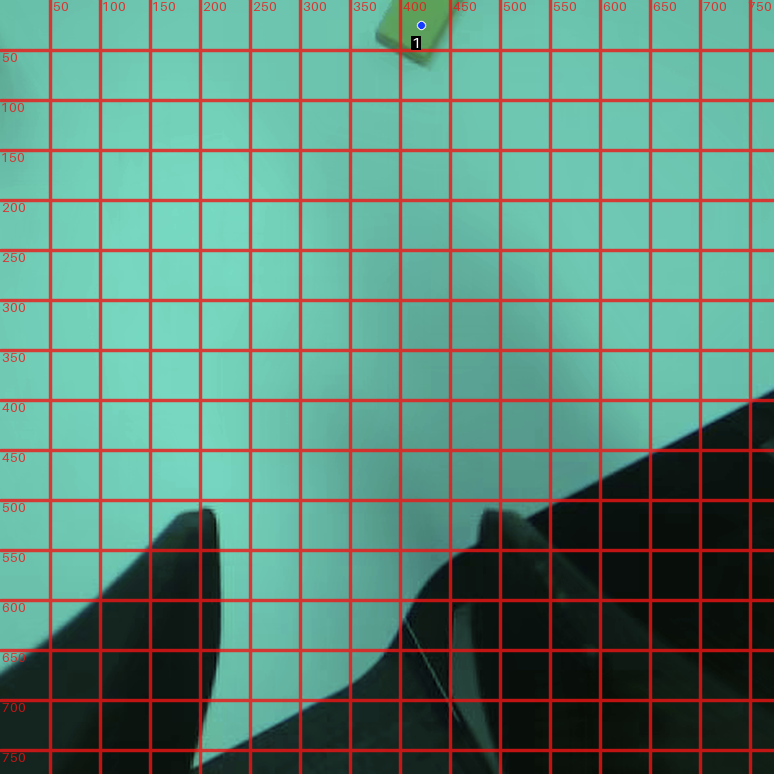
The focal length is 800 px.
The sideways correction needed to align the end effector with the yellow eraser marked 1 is 30mm right.
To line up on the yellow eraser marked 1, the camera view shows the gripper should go up.
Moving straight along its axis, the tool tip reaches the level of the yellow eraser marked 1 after 219mm.
